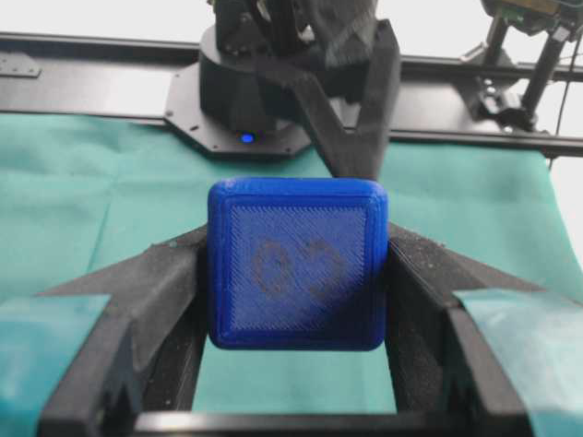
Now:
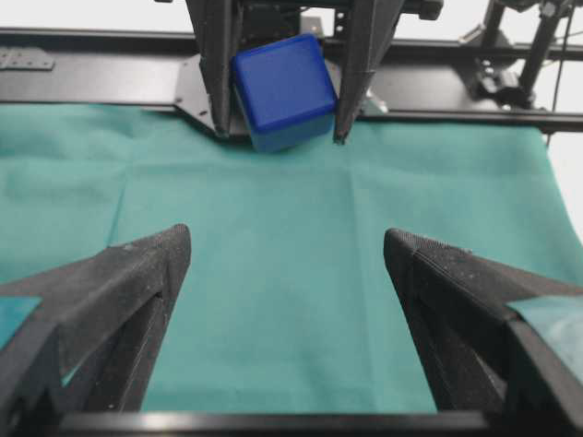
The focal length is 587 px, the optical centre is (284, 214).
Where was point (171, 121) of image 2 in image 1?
[160, 135]
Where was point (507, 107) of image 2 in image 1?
[509, 129]
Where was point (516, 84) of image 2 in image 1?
[518, 105]
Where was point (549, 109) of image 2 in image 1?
[552, 132]
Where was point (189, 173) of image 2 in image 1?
[178, 192]
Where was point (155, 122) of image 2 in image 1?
[143, 136]
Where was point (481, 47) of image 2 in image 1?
[482, 65]
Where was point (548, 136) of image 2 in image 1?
[550, 160]
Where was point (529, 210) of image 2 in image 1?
[531, 239]
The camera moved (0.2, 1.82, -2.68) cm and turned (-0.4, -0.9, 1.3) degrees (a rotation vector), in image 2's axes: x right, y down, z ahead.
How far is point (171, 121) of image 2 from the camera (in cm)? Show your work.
Match in image 1: (160, 135)
Lens distortion: small
With the camera's turn undone = (160, 135) rotated by (0.4, 0.9, -1.3) degrees = (168, 134)
Shift in y = 134 - 121 = 13 px
Pixels from centre = 134 - 214 = -80 px
Depth = (focal length * move down - pixels from centre * move ahead) / shift = (587 * 1.82 - (-80) * (-2.68)) / 13 = (1068.34 - 214.4) / 13 = 853.94 / 13 = 65.7 cm
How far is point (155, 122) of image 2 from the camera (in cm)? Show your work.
Match in image 1: (143, 136)
Lens distortion: small
With the camera's turn undone = (143, 136) rotated by (0.4, 0.9, -1.3) degrees = (151, 135)
Shift in y = 135 - 122 = 13 px
Pixels from centre = 135 - 214 = -79 px
Depth = (focal length * move down - pixels from centre * move ahead) / shift = (587 * 1.82 - (-79) * (-2.68)) / 13 = (1068.34 - 211.72) / 13 = 856.62 / 13 = 65.9 cm
